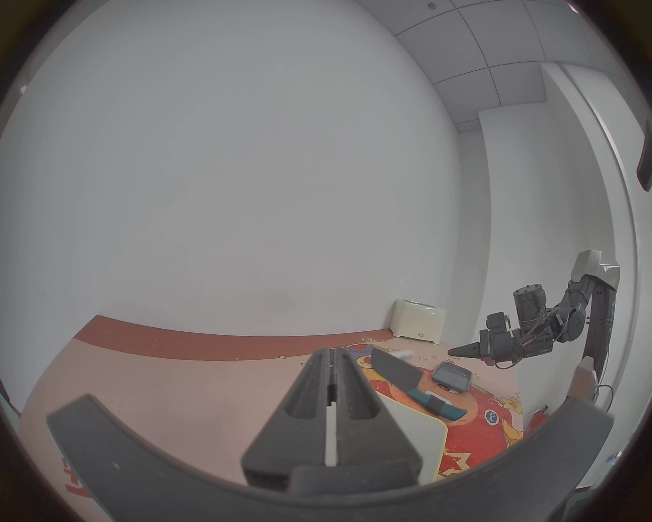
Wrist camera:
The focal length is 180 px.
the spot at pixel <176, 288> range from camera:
30 centimetres
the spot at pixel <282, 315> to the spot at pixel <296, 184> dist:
35 centimetres
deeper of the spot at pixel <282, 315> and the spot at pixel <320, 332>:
the spot at pixel <320, 332>
